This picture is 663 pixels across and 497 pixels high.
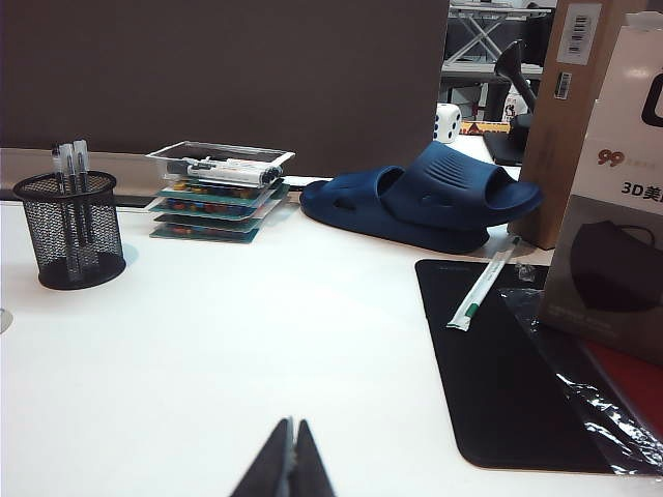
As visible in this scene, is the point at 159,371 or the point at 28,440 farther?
the point at 159,371

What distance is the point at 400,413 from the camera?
13.22 inches

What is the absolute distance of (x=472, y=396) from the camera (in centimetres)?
35.1

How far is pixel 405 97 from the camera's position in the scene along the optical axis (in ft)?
2.377

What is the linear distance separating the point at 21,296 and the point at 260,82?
446 millimetres

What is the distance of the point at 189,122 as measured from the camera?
763 millimetres

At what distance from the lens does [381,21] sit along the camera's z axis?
26.74 inches

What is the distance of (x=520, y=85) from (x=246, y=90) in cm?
40.6

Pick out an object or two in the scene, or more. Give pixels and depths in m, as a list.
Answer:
- pen cup (73, 228): 0.459 m
- blue slipper (425, 199): 0.573 m
- black mat (498, 362): 0.385 m

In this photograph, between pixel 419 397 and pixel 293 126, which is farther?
pixel 293 126

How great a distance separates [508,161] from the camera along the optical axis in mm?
986

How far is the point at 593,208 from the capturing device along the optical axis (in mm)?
372

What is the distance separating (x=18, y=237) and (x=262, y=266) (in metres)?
0.314

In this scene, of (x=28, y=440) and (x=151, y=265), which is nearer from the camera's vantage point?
(x=28, y=440)

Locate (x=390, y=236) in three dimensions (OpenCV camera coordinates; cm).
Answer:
(6.9, -1.4, 61.3)

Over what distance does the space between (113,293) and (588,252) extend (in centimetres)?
43.8

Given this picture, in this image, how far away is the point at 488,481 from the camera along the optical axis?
11.30 inches

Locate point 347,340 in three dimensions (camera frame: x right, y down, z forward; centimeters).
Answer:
(0.9, 8.2, 41.3)
